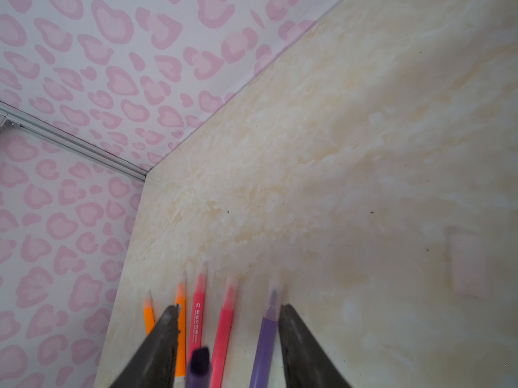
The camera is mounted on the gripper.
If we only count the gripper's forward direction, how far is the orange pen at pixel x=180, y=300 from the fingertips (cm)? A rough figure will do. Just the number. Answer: 18
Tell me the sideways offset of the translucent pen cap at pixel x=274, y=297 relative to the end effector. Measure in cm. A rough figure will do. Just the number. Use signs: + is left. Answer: -5
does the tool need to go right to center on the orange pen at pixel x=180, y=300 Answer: No
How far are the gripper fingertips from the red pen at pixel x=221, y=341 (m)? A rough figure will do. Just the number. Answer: 0.20
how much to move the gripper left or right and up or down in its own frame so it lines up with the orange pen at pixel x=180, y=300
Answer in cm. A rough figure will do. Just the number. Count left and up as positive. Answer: [7, -21]
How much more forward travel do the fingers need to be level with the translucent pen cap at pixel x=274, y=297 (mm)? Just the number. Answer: 104
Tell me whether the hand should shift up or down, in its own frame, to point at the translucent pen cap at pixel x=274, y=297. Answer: down
